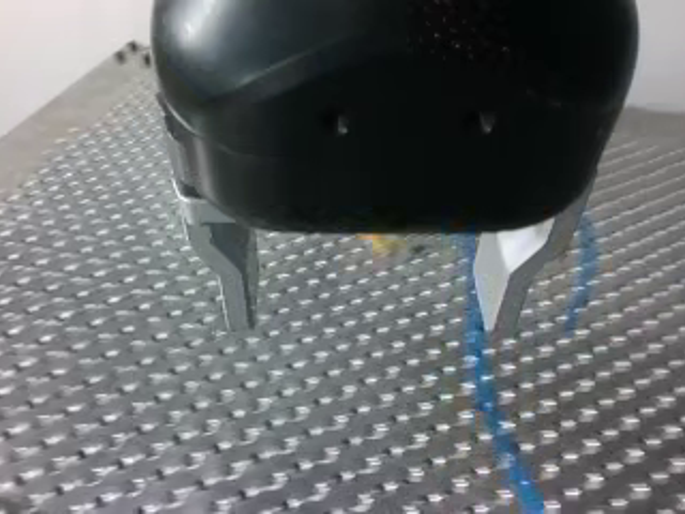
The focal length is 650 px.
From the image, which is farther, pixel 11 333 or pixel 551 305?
pixel 551 305

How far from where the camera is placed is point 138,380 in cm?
34.0

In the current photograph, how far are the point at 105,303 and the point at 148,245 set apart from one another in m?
0.059

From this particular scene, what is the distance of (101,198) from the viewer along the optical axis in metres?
0.476

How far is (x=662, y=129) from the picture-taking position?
0.603 meters

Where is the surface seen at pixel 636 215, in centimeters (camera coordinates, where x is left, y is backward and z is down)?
(-21.6, -49.0, -3.1)

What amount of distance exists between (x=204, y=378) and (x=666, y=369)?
25.3 centimetres

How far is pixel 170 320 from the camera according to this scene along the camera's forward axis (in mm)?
378

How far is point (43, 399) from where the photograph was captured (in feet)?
1.081

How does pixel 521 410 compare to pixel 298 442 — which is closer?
pixel 298 442

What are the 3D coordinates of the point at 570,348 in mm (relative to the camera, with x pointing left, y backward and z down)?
(-130, -376, 52)

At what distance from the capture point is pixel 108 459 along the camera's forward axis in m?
0.301

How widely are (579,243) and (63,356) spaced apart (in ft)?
1.118

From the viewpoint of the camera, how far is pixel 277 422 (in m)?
0.325

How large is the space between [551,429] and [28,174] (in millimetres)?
414

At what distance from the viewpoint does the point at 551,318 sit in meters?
0.395

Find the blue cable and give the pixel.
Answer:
(480, 363)
